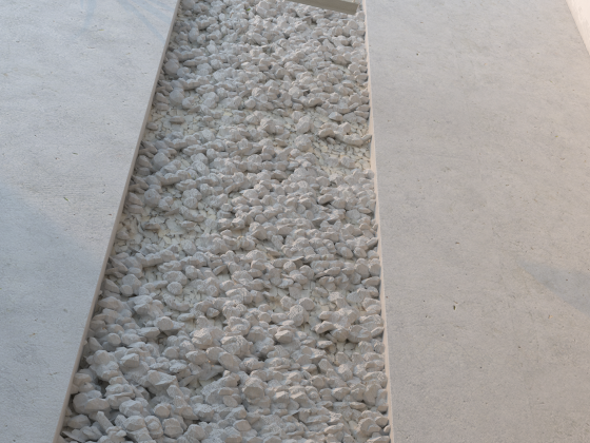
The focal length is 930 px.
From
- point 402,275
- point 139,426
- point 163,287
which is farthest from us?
point 402,275

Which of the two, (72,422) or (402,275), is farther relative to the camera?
(402,275)

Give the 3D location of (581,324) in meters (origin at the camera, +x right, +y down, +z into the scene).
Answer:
(0.88, 0.32, 2.95)

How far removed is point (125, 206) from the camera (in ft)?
9.72

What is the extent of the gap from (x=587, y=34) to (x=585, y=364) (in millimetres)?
2402

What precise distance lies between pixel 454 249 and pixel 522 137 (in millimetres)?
917

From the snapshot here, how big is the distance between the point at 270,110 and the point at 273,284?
3.43 feet

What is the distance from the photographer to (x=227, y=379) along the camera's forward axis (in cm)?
239

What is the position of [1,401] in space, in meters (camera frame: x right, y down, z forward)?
(-0.68, 0.41, 2.07)

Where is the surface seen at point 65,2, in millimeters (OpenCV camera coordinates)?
(-899, -849, 3746)

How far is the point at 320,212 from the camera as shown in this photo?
314 centimetres

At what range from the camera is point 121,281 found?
265 centimetres

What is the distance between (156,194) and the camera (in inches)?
118

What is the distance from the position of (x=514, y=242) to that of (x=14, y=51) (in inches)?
73.5

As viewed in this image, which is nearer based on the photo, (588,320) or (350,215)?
(588,320)

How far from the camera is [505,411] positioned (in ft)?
8.36

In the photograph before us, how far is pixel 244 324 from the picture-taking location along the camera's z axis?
258 cm

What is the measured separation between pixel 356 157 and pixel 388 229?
1.65 ft

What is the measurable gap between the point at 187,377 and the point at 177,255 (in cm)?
50

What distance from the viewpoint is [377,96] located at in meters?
3.85

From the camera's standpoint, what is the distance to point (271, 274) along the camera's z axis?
2829 millimetres

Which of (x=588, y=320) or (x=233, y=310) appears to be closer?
(x=233, y=310)

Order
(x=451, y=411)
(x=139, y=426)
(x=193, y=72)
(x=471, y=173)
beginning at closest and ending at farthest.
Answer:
(x=139, y=426) → (x=451, y=411) → (x=471, y=173) → (x=193, y=72)
